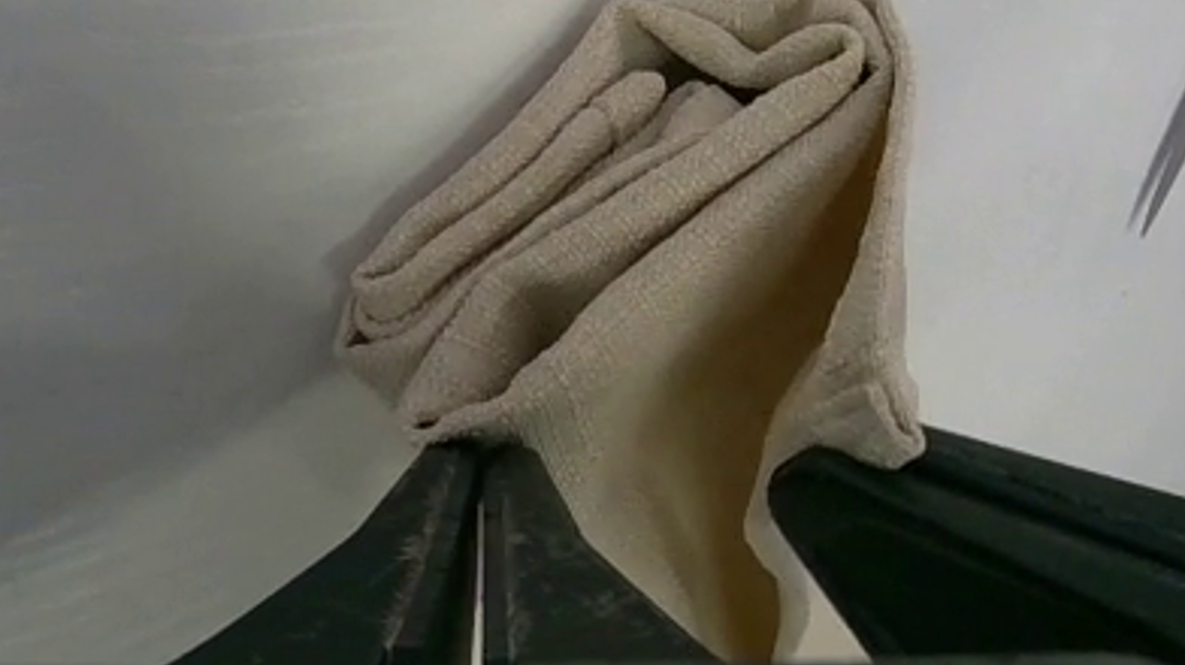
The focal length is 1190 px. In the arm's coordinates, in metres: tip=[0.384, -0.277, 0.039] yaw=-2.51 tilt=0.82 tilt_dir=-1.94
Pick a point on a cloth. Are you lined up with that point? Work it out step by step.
Cloth: at (651, 291)
Spot straight below the gripper: (356, 378)
Offset right in the image ~ 0.017 m
Offset up in the image ~ 0.022 m
Image right, in the arm's axes = (cos(yaw), sin(yaw)) = (cos(-2.51), sin(-2.51)) = (-0.807, -0.590)
Image up, in the arm's axes = (-sin(yaw), cos(yaw)) = (0.590, -0.807)
Move = offset right * image right + offset up * image up = 0.017 * (-0.807, -0.590) + 0.022 * (0.590, -0.807) = (-0.001, -0.028) m
Target = tip + move = (0.384, -0.277) + (-0.001, -0.028) = (0.383, -0.305) m
Distance to move = sqrt((-0.001)**2 + (-0.028)**2) = 0.028 m
Lined up (within 0.02 m)? 0.028 >= 0.02, so no
